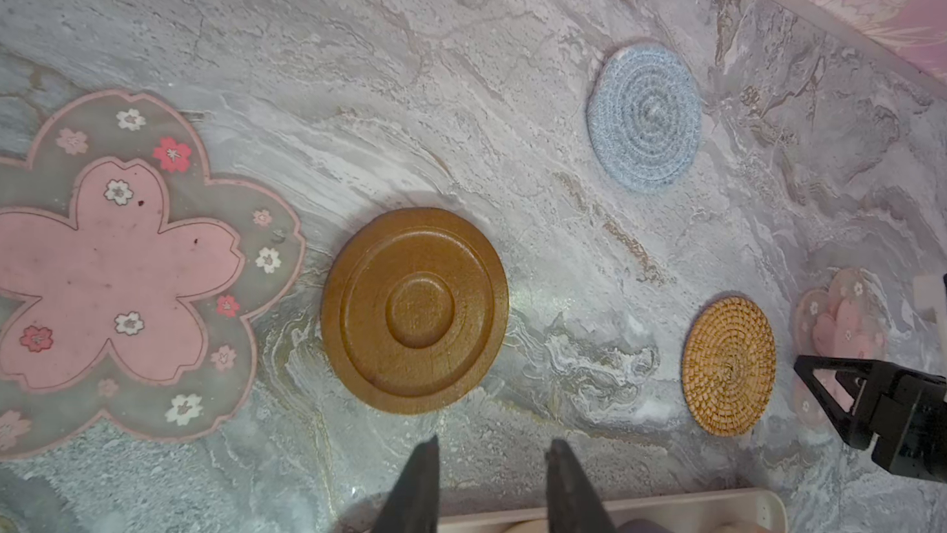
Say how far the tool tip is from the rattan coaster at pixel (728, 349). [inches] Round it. 13 in
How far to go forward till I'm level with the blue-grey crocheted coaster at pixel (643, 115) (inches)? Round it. 10 in
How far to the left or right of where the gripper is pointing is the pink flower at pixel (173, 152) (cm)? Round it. left by 15 cm
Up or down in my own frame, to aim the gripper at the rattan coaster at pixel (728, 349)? down
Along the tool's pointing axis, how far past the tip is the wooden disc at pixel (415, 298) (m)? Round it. 0.15 m
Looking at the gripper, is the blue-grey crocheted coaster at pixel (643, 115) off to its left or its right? right
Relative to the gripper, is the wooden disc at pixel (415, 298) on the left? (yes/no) yes
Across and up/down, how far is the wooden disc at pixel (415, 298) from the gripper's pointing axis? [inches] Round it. left by 2 in and down by 3 in
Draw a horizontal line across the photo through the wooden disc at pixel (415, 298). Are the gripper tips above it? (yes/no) no
